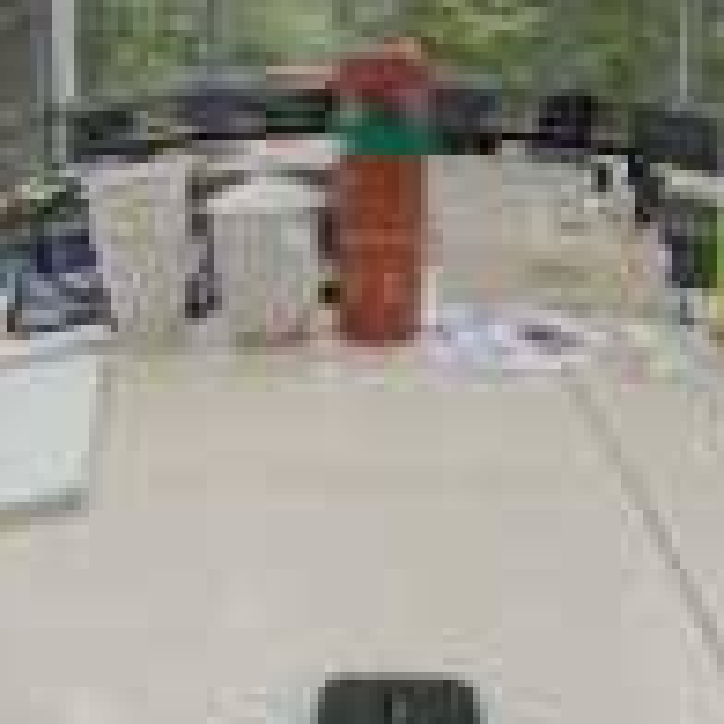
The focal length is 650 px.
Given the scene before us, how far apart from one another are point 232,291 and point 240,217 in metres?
0.058

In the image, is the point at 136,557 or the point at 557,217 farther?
the point at 557,217

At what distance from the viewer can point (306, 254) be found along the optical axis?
17.45 inches

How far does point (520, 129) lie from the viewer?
3475 millimetres

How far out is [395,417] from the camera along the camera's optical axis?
38.8 cm

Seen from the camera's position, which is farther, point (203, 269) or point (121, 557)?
point (203, 269)

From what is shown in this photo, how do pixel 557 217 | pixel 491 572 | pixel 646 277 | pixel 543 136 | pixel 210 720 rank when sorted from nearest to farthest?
1. pixel 210 720
2. pixel 491 572
3. pixel 646 277
4. pixel 557 217
5. pixel 543 136

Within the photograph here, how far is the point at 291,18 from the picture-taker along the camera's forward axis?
4.560m

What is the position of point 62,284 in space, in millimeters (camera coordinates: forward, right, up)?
(567, -281, 86)

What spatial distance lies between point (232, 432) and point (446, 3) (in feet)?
17.098

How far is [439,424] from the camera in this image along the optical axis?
15.02 inches

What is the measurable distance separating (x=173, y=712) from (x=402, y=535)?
132mm

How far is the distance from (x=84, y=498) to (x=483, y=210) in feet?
1.493

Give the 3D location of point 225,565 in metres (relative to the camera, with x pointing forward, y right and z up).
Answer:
(0.268, -0.060, -0.086)

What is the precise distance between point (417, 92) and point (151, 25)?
5072 millimetres

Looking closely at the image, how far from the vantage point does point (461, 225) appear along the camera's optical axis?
601 millimetres

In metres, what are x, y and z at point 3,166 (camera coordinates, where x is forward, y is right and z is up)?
(4.532, -2.883, 1.768)

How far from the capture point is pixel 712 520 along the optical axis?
29.5cm

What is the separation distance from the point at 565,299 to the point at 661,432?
220mm

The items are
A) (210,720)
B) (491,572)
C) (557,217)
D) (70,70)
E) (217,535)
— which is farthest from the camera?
(70,70)

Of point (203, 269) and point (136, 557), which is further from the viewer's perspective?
point (203, 269)

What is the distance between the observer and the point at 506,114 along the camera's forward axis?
5.014 m

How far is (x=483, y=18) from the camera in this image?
465.5 cm
